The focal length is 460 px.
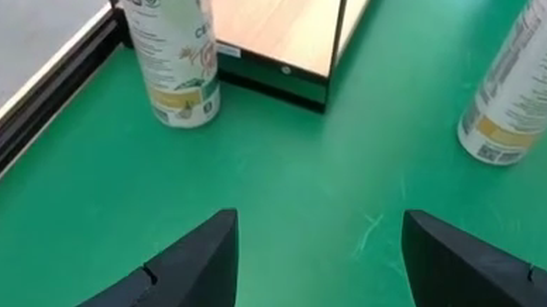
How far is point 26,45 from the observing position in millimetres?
1643

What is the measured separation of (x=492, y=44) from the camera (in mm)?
463

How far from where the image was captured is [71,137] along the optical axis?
383 millimetres

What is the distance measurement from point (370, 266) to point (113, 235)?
18.9 centimetres

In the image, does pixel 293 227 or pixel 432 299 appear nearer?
pixel 432 299

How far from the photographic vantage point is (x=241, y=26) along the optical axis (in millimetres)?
394

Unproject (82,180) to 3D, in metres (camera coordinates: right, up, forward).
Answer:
(-0.150, -0.022, 0.361)

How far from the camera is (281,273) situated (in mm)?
326

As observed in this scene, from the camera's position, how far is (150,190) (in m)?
0.358

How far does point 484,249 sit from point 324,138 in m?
0.311

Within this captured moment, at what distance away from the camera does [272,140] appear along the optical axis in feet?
1.274

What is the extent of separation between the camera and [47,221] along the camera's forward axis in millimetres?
341

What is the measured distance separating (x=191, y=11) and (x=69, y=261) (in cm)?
19.4

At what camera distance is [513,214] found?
35.4cm

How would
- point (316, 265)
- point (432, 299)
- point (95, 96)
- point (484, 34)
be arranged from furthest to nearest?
point (484, 34) > point (95, 96) > point (316, 265) > point (432, 299)

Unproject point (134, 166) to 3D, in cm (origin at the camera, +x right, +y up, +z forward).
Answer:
(-11.2, -1.1, 37.0)

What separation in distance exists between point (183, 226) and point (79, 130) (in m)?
0.130

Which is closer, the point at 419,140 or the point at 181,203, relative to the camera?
the point at 181,203

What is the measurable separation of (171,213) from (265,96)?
0.137 metres

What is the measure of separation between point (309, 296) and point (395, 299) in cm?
6.0

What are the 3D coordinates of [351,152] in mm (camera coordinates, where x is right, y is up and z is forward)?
(66, 0, 384)

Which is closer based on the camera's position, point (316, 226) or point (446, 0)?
point (316, 226)

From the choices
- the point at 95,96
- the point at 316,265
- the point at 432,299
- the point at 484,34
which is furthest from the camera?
the point at 484,34
